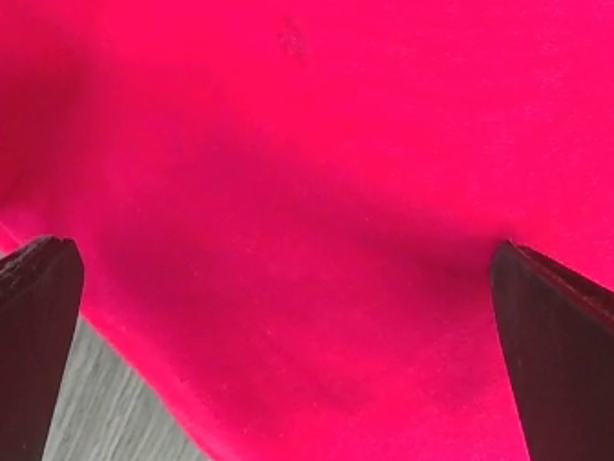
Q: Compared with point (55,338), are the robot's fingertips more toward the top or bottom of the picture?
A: top
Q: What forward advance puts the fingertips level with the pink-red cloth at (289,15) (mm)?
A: 28mm
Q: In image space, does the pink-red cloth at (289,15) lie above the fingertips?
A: yes
